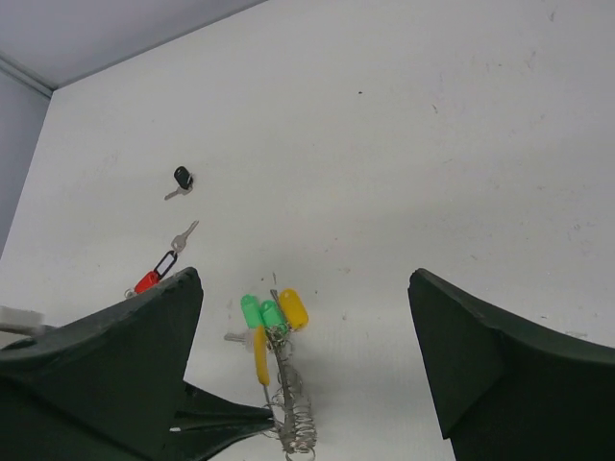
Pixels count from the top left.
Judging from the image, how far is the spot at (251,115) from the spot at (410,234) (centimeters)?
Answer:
Approximately 29.8 cm.
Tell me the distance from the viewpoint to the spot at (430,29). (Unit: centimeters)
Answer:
Approximately 45.6 cm.
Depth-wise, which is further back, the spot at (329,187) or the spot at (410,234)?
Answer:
The spot at (329,187).
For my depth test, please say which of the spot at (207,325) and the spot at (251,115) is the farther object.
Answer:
The spot at (251,115).
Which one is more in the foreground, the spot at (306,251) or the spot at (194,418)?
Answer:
The spot at (194,418).
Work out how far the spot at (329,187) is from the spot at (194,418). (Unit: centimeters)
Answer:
Approximately 29.5 cm.
